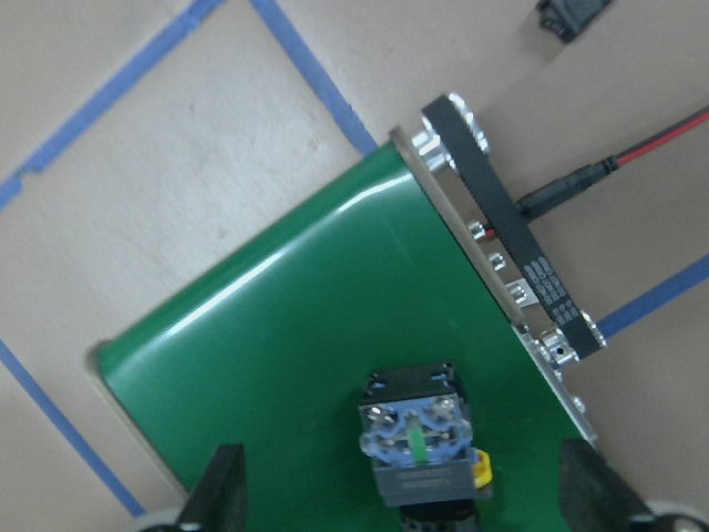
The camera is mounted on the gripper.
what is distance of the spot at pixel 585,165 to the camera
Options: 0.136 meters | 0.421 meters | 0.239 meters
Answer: 0.239 meters
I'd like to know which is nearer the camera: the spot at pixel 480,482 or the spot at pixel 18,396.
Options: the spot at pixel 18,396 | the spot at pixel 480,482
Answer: the spot at pixel 480,482
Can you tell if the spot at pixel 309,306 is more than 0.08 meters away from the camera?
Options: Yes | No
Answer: Yes
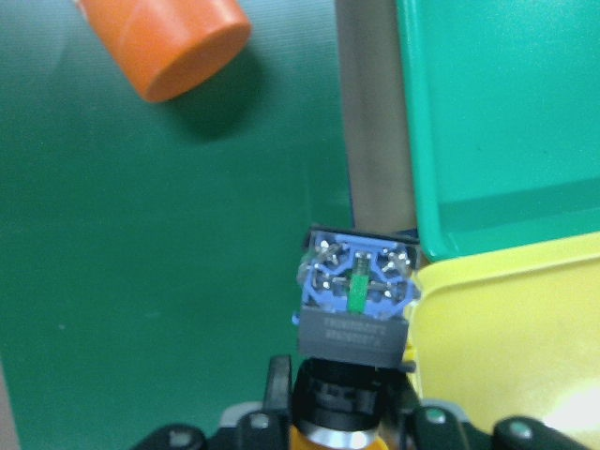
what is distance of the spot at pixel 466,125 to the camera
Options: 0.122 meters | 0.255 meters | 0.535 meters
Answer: 0.255 meters
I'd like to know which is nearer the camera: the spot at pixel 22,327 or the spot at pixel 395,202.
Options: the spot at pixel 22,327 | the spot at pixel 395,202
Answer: the spot at pixel 22,327
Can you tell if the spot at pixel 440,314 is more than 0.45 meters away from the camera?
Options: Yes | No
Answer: No
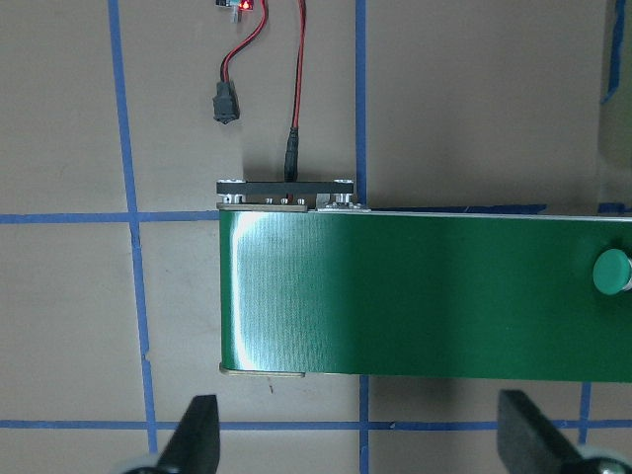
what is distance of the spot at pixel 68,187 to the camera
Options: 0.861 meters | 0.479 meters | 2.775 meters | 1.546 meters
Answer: 0.479 meters
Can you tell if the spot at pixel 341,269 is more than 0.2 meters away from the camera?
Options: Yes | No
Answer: Yes
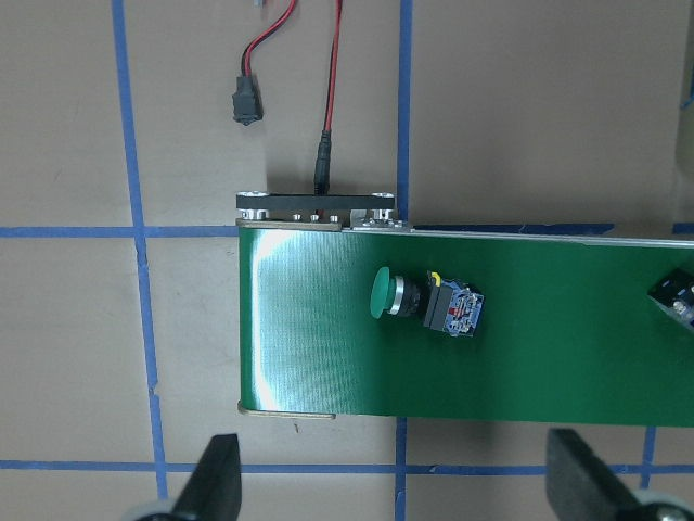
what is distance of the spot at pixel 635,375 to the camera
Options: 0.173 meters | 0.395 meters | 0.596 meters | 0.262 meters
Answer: 0.395 meters
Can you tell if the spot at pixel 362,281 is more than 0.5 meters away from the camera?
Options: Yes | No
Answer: No
